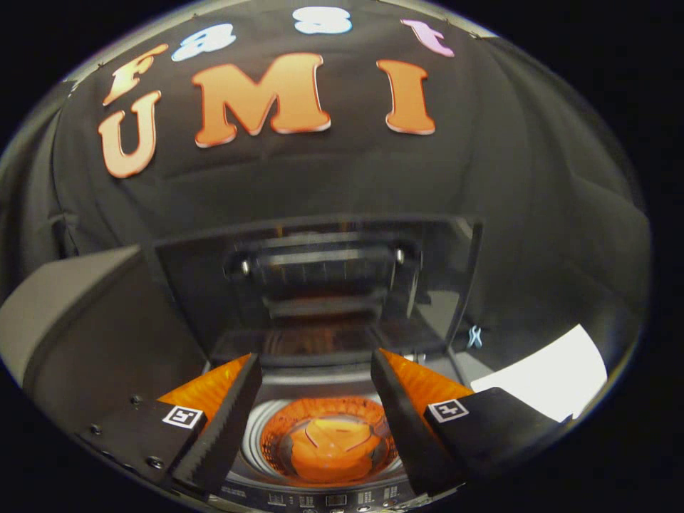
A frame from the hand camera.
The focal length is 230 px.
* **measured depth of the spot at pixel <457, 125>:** 22.2 inches
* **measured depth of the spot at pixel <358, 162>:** 23.6 inches
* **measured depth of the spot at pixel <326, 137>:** 21.8 inches
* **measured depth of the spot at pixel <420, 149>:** 23.6 inches
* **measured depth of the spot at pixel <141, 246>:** 25.1 inches
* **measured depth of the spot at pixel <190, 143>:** 19.6 inches
